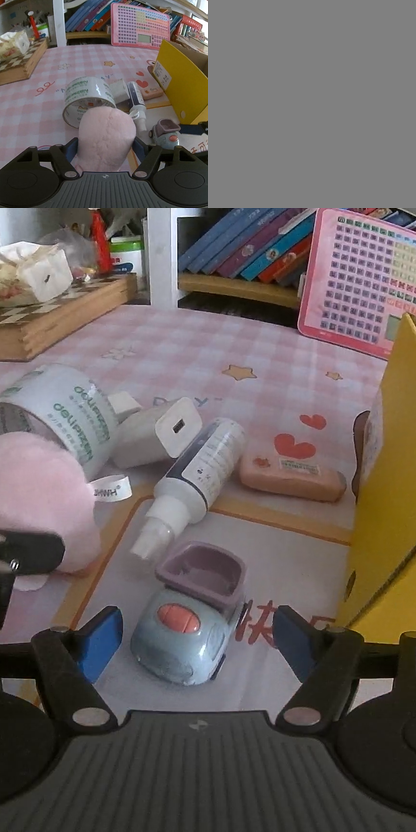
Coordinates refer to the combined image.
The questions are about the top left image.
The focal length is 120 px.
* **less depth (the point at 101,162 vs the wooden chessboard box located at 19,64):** the point at 101,162
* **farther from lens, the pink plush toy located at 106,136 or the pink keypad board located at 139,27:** the pink keypad board
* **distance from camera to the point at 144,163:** 6.8 centimeters
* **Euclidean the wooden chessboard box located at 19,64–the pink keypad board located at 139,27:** 50.1 centimeters
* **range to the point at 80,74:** 31.5 centimeters
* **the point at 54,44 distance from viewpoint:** 47.3 centimeters
